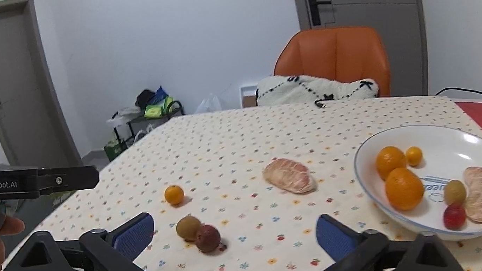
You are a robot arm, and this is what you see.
If objects in the photo were listed from top to bottom, which of the peeled pomelo segment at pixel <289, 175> or the dark red round fruit at pixel <207, 240> would come later?
the dark red round fruit
To find the dark red round fruit at pixel <207, 240> in the image after spotting the peeled pomelo segment, should I look left or right?
left
After swapping the peeled pomelo segment with the small yellow-green fruit at pixel <187, 225>, is the small yellow-green fruit at pixel <187, 225> on the left or right side of the peeled pomelo segment, as seen by the camera?
right
